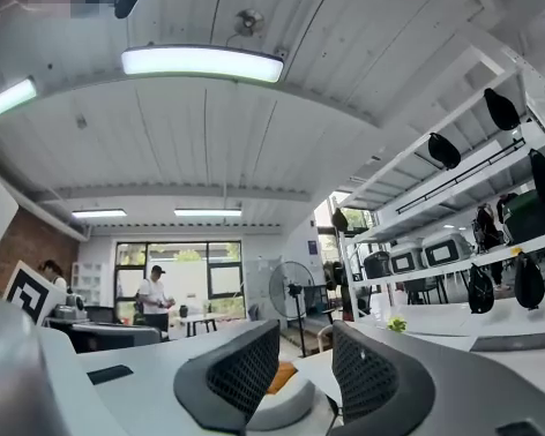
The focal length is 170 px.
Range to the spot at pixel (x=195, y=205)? 368.2 cm
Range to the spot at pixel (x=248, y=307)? 377.2 cm
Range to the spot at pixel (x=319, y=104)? 155.8 cm
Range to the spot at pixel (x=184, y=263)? 438.2 cm
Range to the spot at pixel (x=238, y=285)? 446.4 cm
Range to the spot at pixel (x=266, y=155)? 250.1 cm
